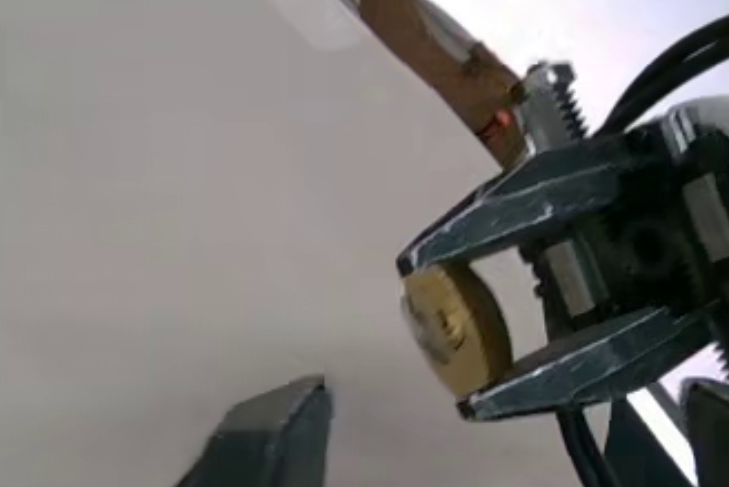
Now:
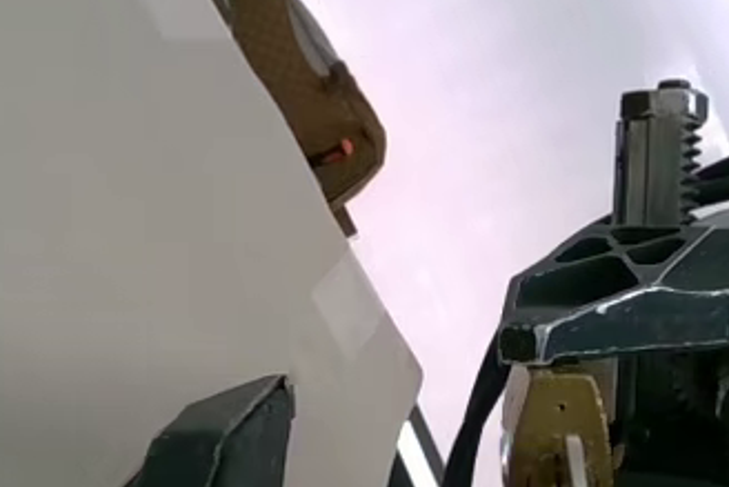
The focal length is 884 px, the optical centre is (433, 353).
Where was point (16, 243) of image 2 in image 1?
[242, 235]
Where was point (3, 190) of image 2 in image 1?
[222, 196]
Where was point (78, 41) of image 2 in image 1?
[248, 71]
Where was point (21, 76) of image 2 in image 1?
[212, 108]
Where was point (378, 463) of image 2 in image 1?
hidden
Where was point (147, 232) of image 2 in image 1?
[341, 211]
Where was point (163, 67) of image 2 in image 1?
[321, 76]
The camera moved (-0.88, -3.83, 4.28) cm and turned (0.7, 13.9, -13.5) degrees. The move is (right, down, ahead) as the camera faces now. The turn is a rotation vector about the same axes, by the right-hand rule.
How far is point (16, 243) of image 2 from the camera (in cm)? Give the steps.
Match in image 1: (242, 235)
Lens distortion: small
With the camera's turn undone = (242, 235) rotated by (-0.7, -13.9, 13.5) degrees = (39, 165)
Shift in y = 165 − 243 = -78 px
Pixels from centre = 165 − 353 = -188 px
Depth = (focal length × move down − pixels from centre × move ahead) / shift = (884 × (-3.83) − (-188) × 4.28) / (-78) = (-3385.72 − (-804.64)) / (-78) = -2581.08 / (-78) = 33.1 cm
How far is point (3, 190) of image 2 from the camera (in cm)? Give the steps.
Match in image 1: (222, 196)
Lens distortion: small
With the camera's turn undone = (222, 196) rotated by (-0.7, -13.9, 13.5) degrees = (26, 118)
Shift in y = 118 − 190 = -72 px
Pixels from centre = 118 − 353 = -235 px
Depth = (focal length × move down − pixels from centre × move ahead) / shift = (884 × (-3.83) − (-235) × 4.28) / (-72) = (-3385.72 − (-1005.8)) / (-72) = -2379.92 / (-72) = 33.1 cm
